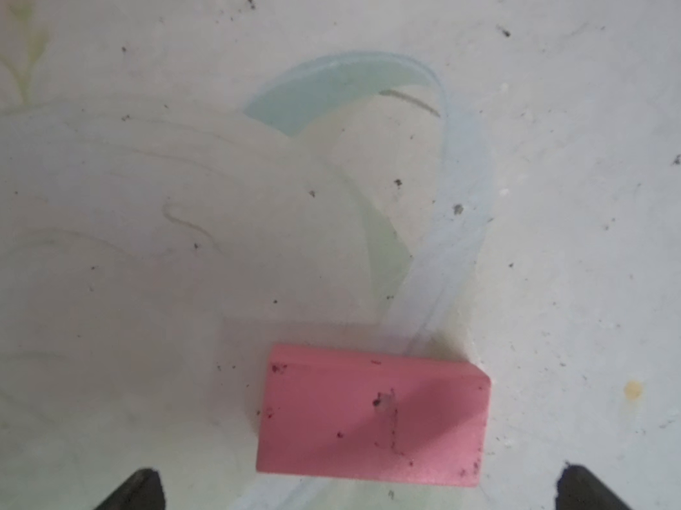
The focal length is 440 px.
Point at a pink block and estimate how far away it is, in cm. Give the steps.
Location: (367, 416)
Opposite edges: (263, 407), (484, 429)
Size in the image = sqrt((484 - 263)**2 + (429 - 407)**2) = 222 px
Physical size ~ 6.0 cm
Depth = focal length * physical size / size in the image = 440 * 6.0 / 222 = 11.9 cm
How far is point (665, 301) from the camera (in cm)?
13.9
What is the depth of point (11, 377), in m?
0.118
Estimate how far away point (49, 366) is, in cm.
11.9
